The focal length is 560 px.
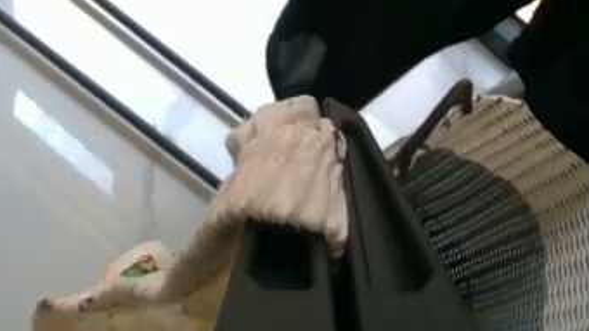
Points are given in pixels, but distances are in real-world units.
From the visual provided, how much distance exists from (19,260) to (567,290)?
0.743 metres

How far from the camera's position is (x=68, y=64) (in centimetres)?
91.6

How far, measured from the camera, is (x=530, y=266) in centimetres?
84.4

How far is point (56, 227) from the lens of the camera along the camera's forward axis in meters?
0.813

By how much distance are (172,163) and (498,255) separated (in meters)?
0.537

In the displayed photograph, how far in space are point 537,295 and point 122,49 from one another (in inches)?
30.38

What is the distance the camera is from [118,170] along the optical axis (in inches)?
34.96

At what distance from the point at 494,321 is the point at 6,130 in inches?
30.84

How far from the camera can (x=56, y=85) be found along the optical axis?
898mm

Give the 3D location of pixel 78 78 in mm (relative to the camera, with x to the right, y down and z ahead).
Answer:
(-359, -145, 914)

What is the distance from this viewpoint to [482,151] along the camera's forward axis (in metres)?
0.823

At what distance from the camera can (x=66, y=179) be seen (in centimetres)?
84.8

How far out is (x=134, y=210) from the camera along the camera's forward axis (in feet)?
2.869

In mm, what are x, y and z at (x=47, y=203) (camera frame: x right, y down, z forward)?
(-366, 56, 821)

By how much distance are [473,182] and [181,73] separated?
21.02 inches

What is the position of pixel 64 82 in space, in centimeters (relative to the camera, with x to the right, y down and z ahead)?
(-38.0, -13.8, 90.7)

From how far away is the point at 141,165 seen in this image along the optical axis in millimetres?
910
